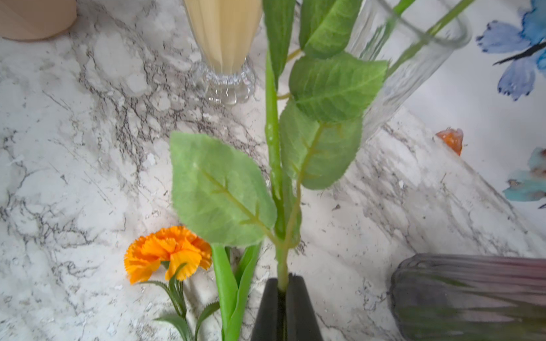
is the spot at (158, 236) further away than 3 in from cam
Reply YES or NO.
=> YES
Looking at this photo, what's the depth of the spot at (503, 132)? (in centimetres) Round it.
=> It's 34 cm away.
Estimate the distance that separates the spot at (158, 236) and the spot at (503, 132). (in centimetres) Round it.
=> Best guess: 50 cm.
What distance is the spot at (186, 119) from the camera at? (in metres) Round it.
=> The camera is 0.29 m from the spot at (186, 119).
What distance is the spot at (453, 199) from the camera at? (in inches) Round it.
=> Its depth is about 13 in.
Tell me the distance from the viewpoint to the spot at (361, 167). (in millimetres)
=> Maybe 326 mm.
